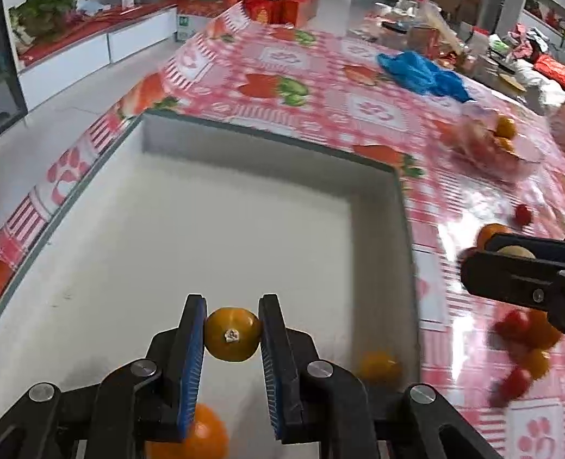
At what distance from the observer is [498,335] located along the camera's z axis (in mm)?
209

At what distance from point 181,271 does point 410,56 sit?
53.5 cm

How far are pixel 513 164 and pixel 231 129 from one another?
12.31 inches

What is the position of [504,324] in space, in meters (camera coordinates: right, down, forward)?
(0.171, 0.072, 0.207)

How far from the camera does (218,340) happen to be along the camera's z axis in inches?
4.09

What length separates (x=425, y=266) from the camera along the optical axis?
241 mm

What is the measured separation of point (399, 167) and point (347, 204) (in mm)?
97

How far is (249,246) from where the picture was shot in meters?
0.22

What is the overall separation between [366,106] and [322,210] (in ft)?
0.70

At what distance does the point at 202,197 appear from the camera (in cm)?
24.0

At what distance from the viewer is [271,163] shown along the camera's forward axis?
264 mm

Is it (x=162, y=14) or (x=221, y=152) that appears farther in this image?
(x=162, y=14)

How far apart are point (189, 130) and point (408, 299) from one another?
0.659 ft

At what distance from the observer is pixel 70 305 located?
16.4 cm

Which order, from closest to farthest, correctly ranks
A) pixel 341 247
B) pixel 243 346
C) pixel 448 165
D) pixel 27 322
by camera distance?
pixel 243 346
pixel 27 322
pixel 341 247
pixel 448 165

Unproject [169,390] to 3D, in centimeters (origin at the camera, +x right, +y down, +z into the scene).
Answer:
(-2.6, 4.0, 7.2)

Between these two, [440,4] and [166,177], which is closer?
[166,177]

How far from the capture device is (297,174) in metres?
0.27

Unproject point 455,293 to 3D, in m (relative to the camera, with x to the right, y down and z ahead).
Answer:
(0.133, 0.048, 0.228)

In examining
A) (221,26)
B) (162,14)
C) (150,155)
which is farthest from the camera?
(162,14)

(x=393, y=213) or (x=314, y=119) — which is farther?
(x=314, y=119)

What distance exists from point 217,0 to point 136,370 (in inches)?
82.87

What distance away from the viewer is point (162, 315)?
0.17 meters
